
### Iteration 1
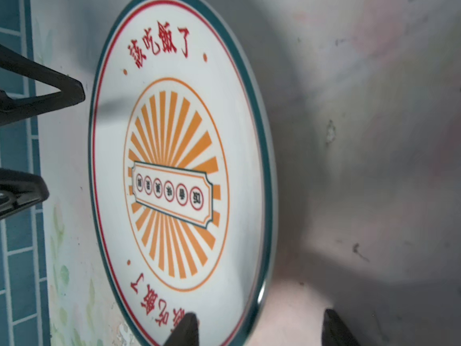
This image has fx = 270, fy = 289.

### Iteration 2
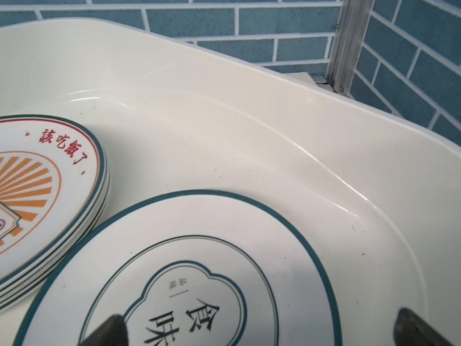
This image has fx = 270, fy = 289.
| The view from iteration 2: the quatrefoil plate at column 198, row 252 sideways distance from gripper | Left: 0.042 meters. |
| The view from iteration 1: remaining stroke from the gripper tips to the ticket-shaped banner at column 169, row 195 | 0.068 meters. |
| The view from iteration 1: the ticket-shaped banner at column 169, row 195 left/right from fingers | Left: 0.048 meters. |
